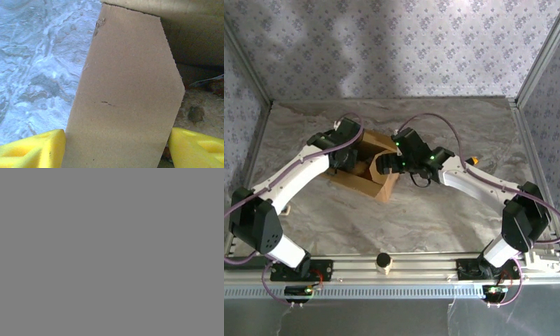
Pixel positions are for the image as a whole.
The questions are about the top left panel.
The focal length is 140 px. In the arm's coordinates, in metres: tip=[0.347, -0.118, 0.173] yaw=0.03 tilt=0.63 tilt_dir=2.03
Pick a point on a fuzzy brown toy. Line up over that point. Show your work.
Fuzzy brown toy: at (196, 112)
Going straight down, the gripper lands at: (115, 135)
Error right in the picture ≈ 0.062 m
Error up in the picture ≈ 0.013 m
Picture right, in the arm's axes = (cos(yaw), sin(yaw)) = (cos(0.03), sin(0.03)) = (1.000, 0.030)
Picture up, in the arm's axes = (-sin(yaw), cos(yaw)) = (-0.030, 1.000)
Move = error right × picture right + error up × picture up = 0.062 × (1.000, 0.030) + 0.013 × (-0.030, 1.000) = (0.062, 0.015) m
New position = tip + move = (0.347, -0.118) + (0.062, 0.015) = (0.409, -0.103) m
Length of the move = √(0.062² + 0.015²) = 0.064 m
Lined up before moving (within 0.02 m)? 0.064 ≥ 0.02, so no
